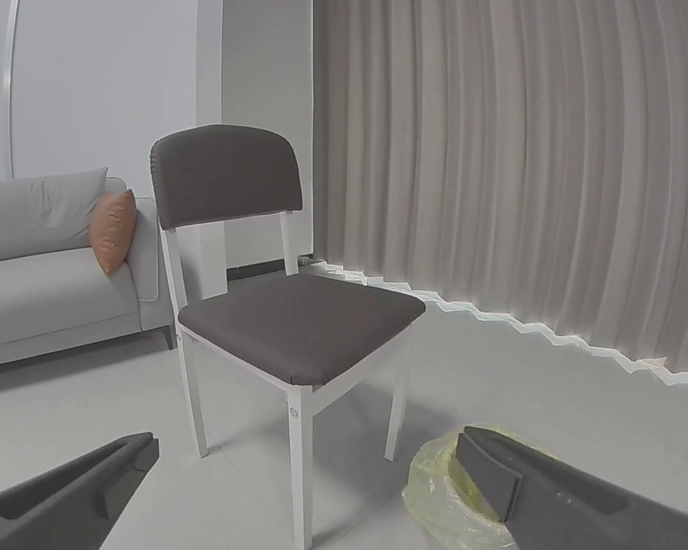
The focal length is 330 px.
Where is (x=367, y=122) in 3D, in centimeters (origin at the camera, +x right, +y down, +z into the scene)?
(17.7, -101.7, 209.1)

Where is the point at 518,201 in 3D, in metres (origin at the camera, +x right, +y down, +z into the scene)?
(0.889, -0.368, 1.575)

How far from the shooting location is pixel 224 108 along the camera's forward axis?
189.5cm

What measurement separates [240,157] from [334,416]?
77.4 cm

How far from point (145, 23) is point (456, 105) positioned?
67.31 inches

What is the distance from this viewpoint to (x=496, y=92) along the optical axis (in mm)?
1474

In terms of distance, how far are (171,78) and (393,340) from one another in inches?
60.04

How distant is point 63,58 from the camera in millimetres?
1135

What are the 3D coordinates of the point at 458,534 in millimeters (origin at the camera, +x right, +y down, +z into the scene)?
(182, 381, 404)

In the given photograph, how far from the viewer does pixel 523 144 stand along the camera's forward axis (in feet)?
4.937

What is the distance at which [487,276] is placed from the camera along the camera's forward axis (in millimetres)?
1708

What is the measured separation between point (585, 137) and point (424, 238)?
3.336ft

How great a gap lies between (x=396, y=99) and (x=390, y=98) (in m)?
0.077

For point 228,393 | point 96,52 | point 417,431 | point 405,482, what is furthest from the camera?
point 96,52

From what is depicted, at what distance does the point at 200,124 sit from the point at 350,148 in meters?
1.250

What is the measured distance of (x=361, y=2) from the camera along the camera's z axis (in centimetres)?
189.5

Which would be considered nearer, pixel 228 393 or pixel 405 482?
pixel 405 482

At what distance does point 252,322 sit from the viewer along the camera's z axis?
0.537 metres

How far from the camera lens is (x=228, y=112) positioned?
1922 mm

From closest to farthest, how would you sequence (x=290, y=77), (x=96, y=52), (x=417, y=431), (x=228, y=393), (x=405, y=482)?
(x=405, y=482) → (x=417, y=431) → (x=228, y=393) → (x=96, y=52) → (x=290, y=77)

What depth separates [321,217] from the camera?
2.559m

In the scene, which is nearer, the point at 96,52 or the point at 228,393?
the point at 228,393

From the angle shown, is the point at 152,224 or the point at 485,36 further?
the point at 485,36
